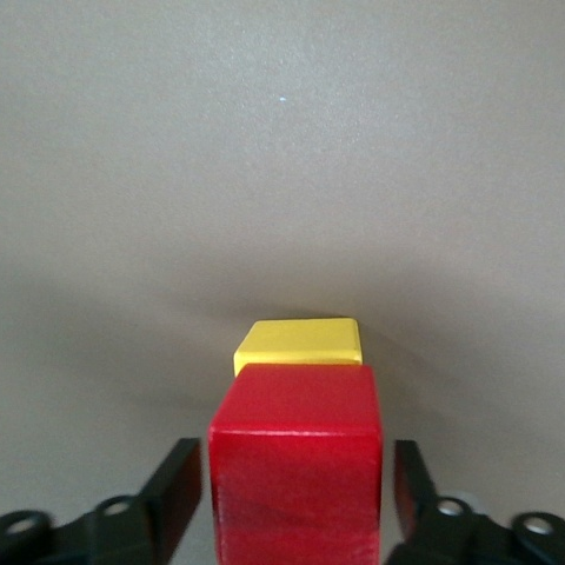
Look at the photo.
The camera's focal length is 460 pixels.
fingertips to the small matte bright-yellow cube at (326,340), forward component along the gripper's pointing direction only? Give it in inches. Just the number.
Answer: 1.2
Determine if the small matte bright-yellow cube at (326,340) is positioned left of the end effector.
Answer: No
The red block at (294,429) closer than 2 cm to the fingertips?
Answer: No
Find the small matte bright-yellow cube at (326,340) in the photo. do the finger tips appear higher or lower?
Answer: Lower
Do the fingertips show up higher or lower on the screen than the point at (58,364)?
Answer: Lower
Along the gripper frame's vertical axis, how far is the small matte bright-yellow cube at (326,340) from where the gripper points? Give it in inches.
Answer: up by 1.5
